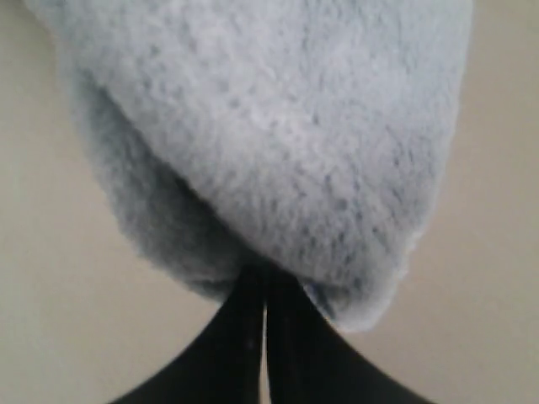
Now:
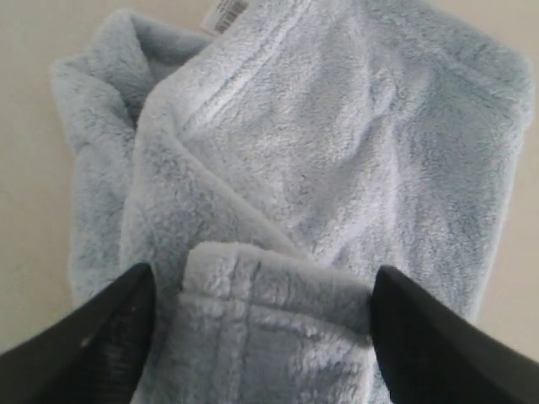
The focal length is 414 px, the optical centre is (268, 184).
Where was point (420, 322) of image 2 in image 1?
on the gripper
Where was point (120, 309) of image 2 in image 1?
on the gripper
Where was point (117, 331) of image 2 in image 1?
on the gripper
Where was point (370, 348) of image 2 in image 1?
moved
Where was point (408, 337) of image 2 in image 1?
on the gripper
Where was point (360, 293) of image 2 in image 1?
moved
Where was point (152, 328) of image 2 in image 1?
on the gripper
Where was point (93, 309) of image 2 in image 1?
on the gripper
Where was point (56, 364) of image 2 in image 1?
on the gripper
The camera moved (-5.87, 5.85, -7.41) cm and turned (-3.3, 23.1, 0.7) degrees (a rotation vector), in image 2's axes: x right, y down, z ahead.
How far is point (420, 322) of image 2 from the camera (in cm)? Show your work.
Match in image 1: it moves with the camera, so can't triangulate
Depth ~ 9.0 cm
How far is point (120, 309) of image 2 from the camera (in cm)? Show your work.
Match in image 1: it moves with the camera, so can't triangulate
Depth ~ 9.2 cm
